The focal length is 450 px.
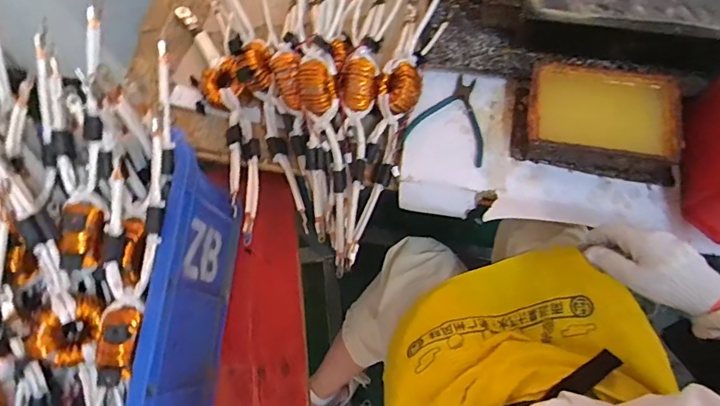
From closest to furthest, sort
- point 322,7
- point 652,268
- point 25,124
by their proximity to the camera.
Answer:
point 652,268
point 25,124
point 322,7

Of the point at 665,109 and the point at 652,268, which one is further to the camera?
the point at 665,109

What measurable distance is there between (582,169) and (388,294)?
367 mm

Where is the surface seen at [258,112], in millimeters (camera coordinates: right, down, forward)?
(-160, -146, 753)

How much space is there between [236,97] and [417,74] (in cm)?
28.5

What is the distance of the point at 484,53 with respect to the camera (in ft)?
2.349

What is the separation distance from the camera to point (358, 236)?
2.188 ft

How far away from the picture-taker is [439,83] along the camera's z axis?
69.8 centimetres

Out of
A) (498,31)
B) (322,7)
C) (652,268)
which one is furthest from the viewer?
(498,31)

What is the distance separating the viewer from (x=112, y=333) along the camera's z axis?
492mm

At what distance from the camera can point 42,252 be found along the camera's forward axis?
0.532 metres

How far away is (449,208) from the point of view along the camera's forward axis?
663 millimetres

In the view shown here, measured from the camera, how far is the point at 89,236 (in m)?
0.547

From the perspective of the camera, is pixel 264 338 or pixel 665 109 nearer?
pixel 665 109

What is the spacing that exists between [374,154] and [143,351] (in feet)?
1.285

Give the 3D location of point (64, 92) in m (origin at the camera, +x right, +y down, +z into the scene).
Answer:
(-0.326, -0.123, 0.544)

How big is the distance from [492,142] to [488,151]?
0.054 ft

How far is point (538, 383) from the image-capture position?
19.04 inches

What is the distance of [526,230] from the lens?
66.3cm

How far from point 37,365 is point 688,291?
70.8 centimetres

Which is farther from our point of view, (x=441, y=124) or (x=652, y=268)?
(x=441, y=124)

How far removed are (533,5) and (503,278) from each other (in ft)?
1.300

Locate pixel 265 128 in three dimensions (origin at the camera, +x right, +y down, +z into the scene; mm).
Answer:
(-148, -119, 744)
